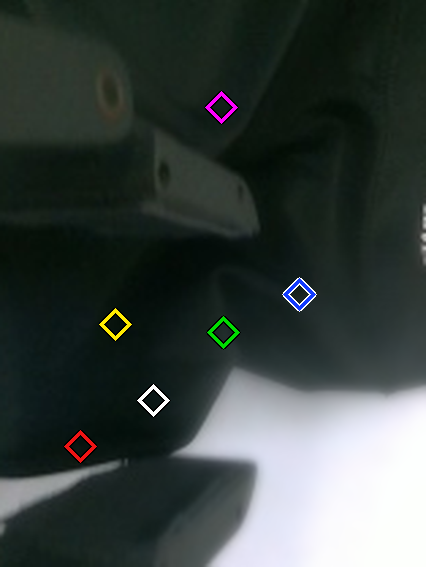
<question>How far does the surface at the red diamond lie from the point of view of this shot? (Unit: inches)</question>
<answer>Somewhere near 4.5 inches.</answer>
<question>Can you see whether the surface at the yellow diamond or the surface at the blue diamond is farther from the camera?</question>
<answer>It's the surface at the blue diamond.</answer>
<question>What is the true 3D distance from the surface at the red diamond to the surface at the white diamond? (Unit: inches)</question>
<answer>Best guess: 0.8 inches.</answer>
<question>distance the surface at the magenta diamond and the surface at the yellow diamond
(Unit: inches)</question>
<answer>approx 2.2 inches</answer>
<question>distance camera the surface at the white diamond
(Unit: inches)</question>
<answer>5.1 inches, roughly.</answer>
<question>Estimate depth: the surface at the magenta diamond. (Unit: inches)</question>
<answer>I'd estimate 5.5 inches.</answer>
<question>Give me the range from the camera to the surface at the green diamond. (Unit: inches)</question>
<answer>That's 5.5 inches.</answer>
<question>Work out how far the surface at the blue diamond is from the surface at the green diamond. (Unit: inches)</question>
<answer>Approximately 1.0 inches.</answer>
